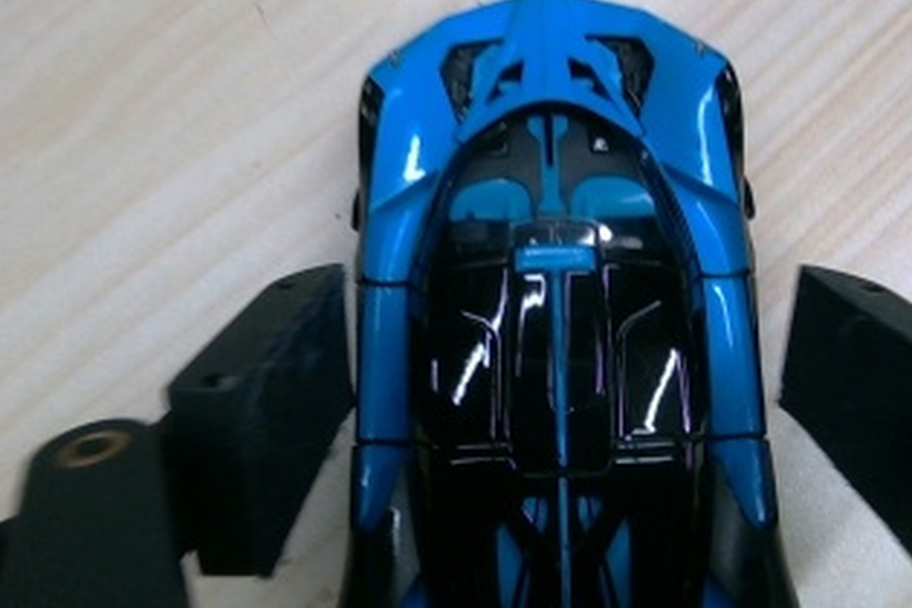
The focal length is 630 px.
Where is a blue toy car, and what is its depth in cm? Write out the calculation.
Location: (560, 470)
Edge pixels: (360, 296), (754, 296)
Apparent size = 754 - 360 = 394 px
True size ≈ 5.4 cm
Distance = focal length · true size / apparent size = 630 · 5.4 / 394 = 8.6 cm
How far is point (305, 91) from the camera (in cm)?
14.1
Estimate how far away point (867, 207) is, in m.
0.125
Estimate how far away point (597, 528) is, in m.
0.078
